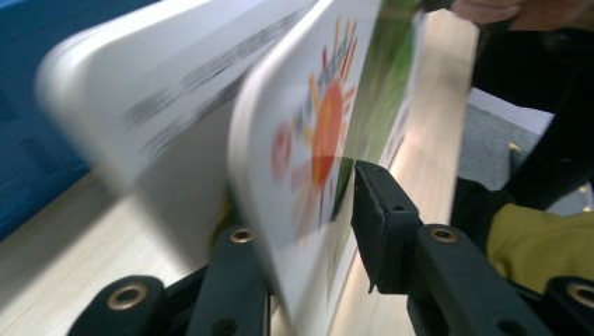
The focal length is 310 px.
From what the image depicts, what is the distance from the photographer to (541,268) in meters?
0.218

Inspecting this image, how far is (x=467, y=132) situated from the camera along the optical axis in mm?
1564

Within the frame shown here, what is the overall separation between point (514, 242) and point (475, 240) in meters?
0.029

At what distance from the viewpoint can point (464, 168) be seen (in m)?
1.393

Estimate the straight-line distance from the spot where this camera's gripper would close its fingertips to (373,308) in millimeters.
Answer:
82

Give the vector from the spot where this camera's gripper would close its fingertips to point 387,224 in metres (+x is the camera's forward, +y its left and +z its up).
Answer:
(-0.040, -0.012, -0.006)

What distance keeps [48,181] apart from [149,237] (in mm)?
53

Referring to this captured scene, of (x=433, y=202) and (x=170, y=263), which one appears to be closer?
(x=170, y=263)

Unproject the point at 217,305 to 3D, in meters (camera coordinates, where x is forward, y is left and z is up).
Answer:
(0.054, 0.014, -0.024)

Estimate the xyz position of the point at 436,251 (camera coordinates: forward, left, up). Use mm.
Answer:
(64, -29, -18)

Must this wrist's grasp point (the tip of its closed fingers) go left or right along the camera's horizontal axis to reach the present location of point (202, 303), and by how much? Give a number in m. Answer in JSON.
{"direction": "left", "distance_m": 0.027}

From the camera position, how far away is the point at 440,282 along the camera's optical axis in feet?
0.188

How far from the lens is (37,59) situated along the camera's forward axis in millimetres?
111

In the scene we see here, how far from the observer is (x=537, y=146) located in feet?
1.326

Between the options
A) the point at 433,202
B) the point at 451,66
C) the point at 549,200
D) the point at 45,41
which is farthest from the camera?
the point at 549,200

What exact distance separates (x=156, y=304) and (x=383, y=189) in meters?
0.062

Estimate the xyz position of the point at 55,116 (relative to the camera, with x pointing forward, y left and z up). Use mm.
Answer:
(129, 103, 22)

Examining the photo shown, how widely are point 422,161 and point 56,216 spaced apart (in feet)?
0.746

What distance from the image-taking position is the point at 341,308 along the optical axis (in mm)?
152

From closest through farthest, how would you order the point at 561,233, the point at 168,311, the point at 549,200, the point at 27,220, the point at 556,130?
the point at 168,311, the point at 27,220, the point at 561,233, the point at 556,130, the point at 549,200

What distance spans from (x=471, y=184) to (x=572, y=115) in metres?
0.165

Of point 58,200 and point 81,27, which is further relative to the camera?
point 58,200

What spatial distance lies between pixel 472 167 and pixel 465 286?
1568 millimetres

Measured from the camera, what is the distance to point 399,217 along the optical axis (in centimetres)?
7.4

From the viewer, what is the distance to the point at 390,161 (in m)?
0.210

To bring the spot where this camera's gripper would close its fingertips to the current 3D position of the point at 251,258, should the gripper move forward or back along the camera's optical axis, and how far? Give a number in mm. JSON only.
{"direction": "back", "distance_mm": 47}

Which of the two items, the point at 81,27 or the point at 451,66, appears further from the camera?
the point at 451,66
